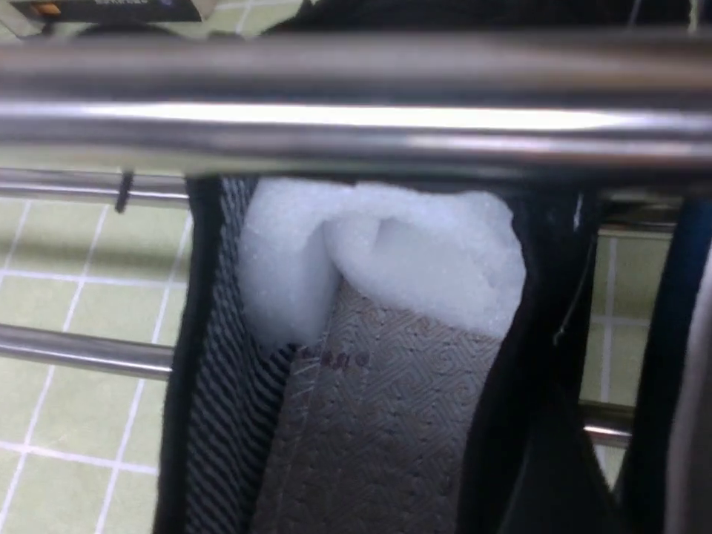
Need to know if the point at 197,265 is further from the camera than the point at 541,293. Yes
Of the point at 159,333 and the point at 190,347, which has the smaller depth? The point at 190,347
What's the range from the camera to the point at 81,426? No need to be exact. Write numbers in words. Twelve inches
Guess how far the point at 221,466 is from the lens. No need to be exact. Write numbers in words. Five inches
